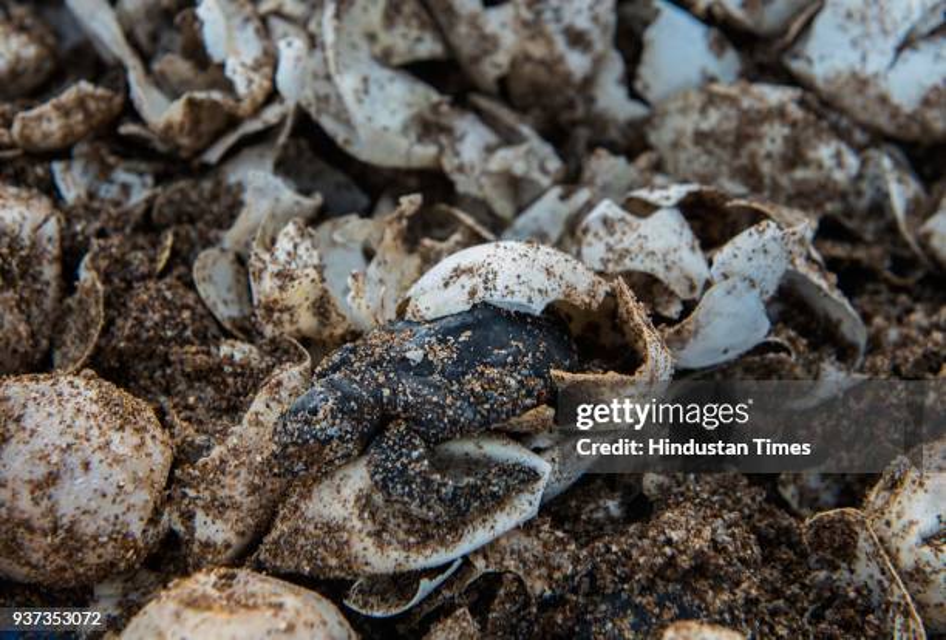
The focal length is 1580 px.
Please tell me the depth of the broken eggshell at (x=388, y=529) as seen from the camera.
Answer:
About 21.2 cm
please estimate depth for pixel (x=129, y=445)
Answer:
About 21.8 cm
How far away does pixel (x=521, y=393) sit from the point where this was shot?
Answer:
About 21.6 cm
Next, the distance between the broken eggshell at (x=388, y=529) and pixel (x=815, y=57).
Answer:
About 11.6 cm
Compare the depth of pixel (x=815, y=57) and pixel (x=16, y=365); which is closer to the camera?
Answer:
Pixel (x=16, y=365)
Give me the direct distance from pixel (x=129, y=445) to pixel (x=16, y=365).
Answer:
About 2.9 cm
